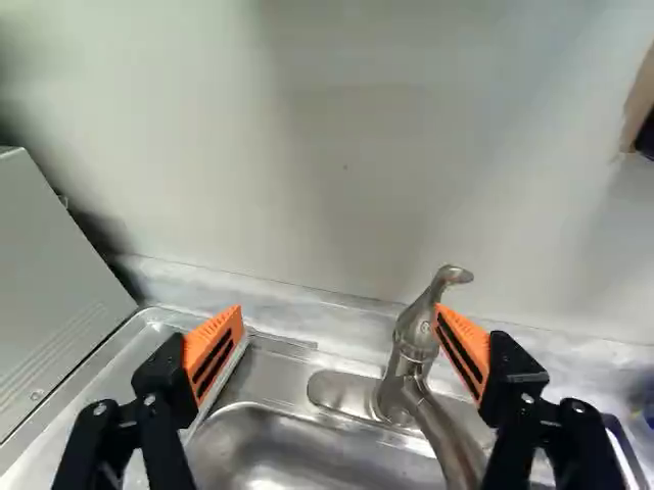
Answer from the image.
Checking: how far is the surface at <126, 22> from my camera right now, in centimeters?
The range from the camera to the surface at <126, 22> is 22.0 cm.
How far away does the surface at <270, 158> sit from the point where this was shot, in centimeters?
From where the picture was taken, the surface at <270, 158> is about 27.4 cm away.
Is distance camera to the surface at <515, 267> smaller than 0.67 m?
Yes.
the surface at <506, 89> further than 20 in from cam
No.
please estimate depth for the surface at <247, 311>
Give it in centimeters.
The camera sees the surface at <247, 311> at a depth of 43.9 cm.
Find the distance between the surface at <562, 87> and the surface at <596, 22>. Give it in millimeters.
The distance of the surface at <562, 87> from the surface at <596, 22> is about 41 mm.
